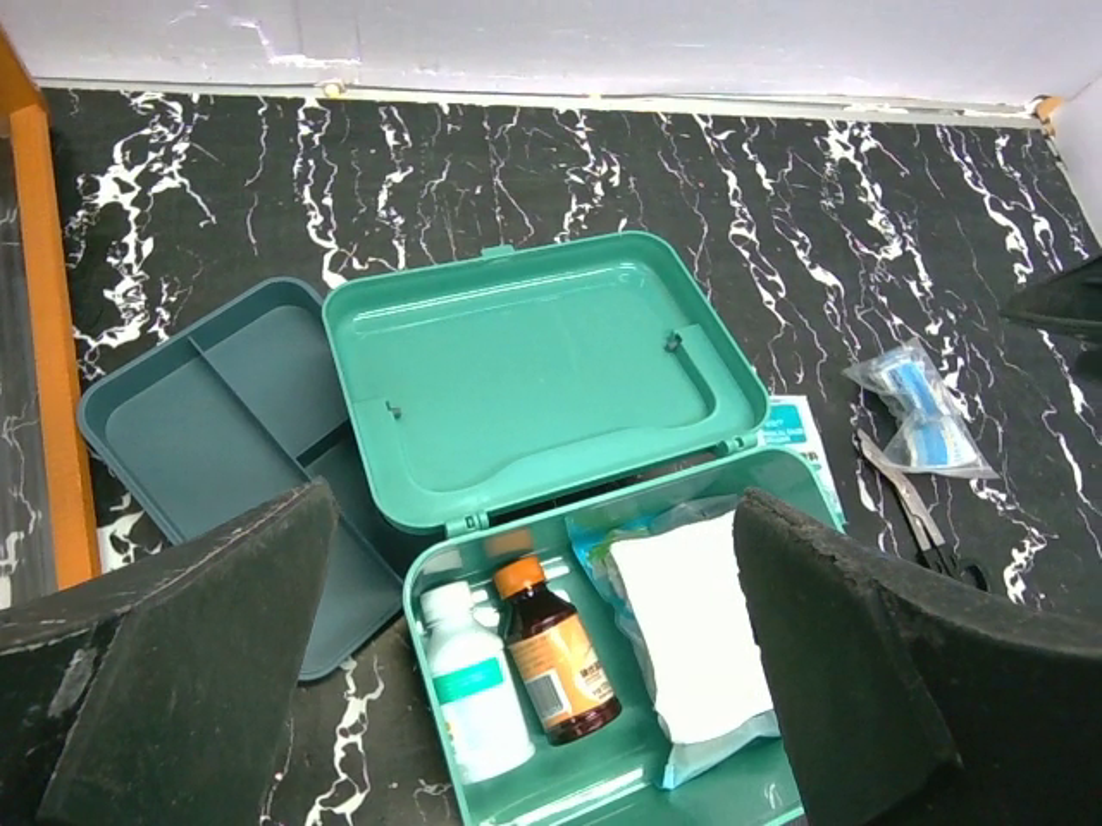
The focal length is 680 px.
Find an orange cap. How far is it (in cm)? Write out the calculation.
Pixel: (519, 575)
Edge pixels: (496, 588), (540, 566)
Span in pixels = √((540 - 496)² + (588 - 566)²) = 49 px
Real span ≈ 2.7 cm
Distance = focal length · real span / span in pixels = 680 · 2.7 / 49 = 37.5 cm
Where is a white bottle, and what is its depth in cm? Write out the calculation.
Pixel: (472, 680)
Edge pixels: (444, 585), (500, 773)
Span in pixels = √((500 - 444)² + (773 - 585)²) = 196 px
Real span ≈ 9.8 cm
Distance = focal length · real span / span in pixels = 680 · 9.8 / 196 = 34.0 cm
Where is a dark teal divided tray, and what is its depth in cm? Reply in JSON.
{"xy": [228, 413], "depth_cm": 41.6}
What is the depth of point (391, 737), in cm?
37.2
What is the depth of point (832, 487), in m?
0.483
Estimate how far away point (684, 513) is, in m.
0.399
